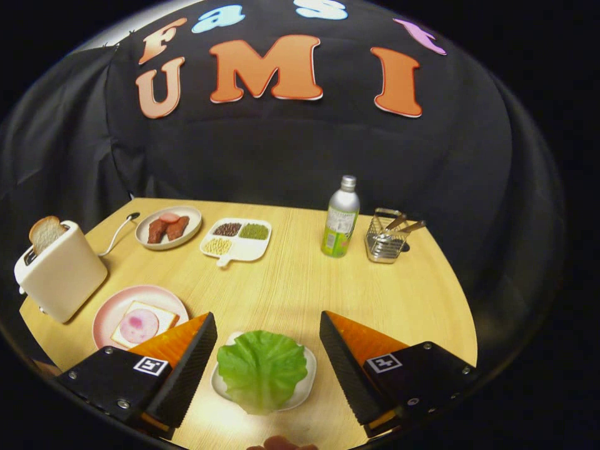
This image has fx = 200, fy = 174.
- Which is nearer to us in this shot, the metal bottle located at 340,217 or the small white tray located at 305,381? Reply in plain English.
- Should be the small white tray.
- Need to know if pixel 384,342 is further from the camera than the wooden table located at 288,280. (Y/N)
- N
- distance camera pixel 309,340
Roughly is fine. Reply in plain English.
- The camera is 281 millimeters from pixel 309,340.
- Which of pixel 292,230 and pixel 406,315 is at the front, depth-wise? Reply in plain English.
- The nearer one is pixel 406,315.
